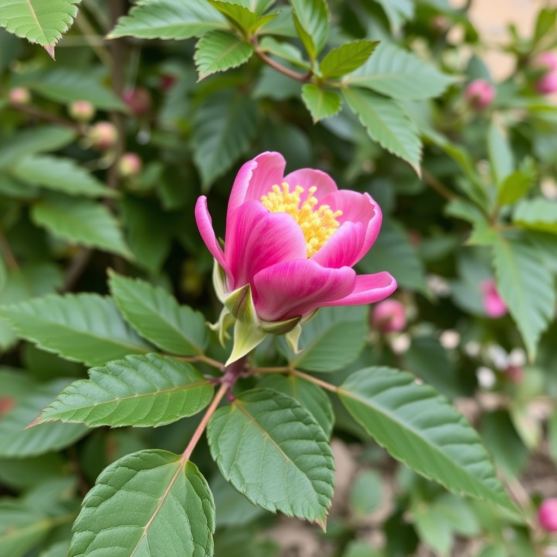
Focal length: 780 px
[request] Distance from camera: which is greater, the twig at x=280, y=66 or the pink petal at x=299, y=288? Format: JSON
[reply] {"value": "twig"}
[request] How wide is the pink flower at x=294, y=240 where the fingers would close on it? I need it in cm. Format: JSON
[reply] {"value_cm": 6.1}
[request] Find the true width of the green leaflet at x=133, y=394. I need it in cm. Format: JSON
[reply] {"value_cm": 2.0}
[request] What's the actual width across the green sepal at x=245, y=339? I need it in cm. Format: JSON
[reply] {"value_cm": 0.8}
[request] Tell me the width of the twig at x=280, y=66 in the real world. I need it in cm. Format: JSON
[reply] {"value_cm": 0.3}
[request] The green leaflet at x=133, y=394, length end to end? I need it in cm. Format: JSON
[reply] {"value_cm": 5.1}
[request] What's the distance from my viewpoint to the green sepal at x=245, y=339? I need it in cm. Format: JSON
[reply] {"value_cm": 23.3}
